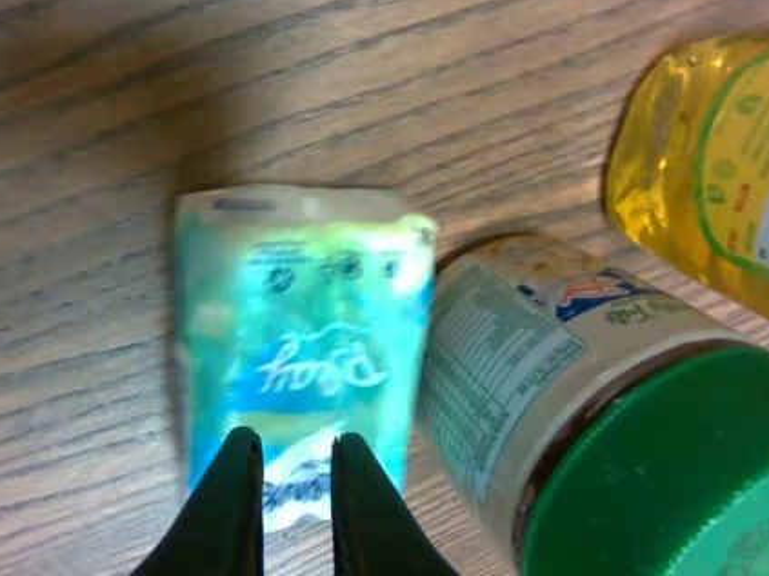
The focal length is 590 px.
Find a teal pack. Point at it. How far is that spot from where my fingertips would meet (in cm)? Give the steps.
Where the fingertips would meet: pixel (313, 462), depth ≈ 9.5 cm
Teal pack: pixel (302, 258), depth ≈ 10.9 cm
Ahead = object depth − fingertip depth = 10.9 − 9.5 = 1.4 cm
Right of the fingertips ≈ -0.2 cm
Down from the fingertips ≈ -3.3 cm
Distance = √(ahead² + right² + down²) = √(1.4² + (-0.2)² + (-3.3)²) = 3.6 cm
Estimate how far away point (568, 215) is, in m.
0.16
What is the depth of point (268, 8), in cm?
12.0
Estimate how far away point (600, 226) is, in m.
0.17
